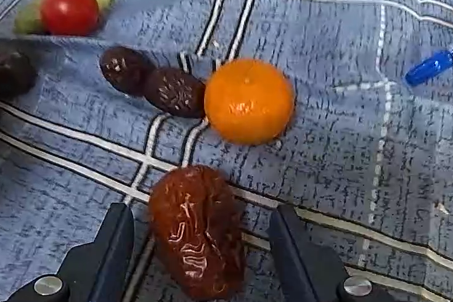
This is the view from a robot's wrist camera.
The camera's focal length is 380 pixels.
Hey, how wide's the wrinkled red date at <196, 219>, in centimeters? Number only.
2.7
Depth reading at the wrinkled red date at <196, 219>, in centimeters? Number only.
11.3
